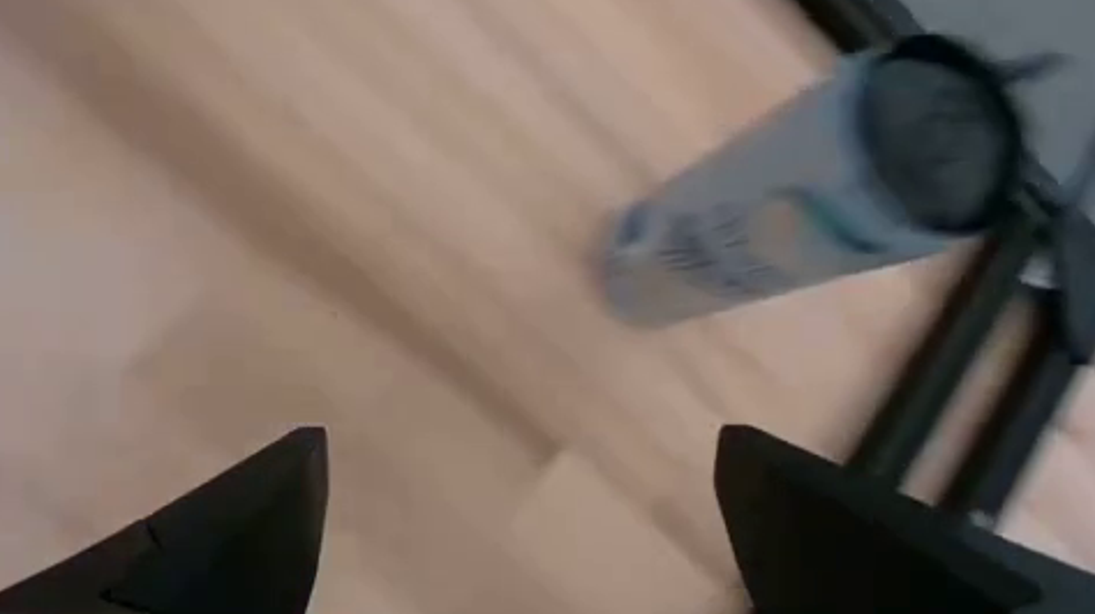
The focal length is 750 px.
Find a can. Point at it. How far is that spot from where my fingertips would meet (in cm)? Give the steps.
Where the fingertips would meet: pixel (531, 452), depth ≈ 10.9 cm
Can: pixel (865, 178), depth ≈ 18.7 cm
Ahead = object depth − fingertip depth = 18.7 − 10.9 = 7.8 cm
Right of the fingertips ≈ 9.2 cm
Down from the fingertips ≈ -5.5 cm
Distance = √(ahead² + right² + down²) = √(7.8² + 9.2² + (-5.5)²) = 13.3 cm
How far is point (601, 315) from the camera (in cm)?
33.1
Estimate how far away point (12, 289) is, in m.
0.269
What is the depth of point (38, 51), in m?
0.280
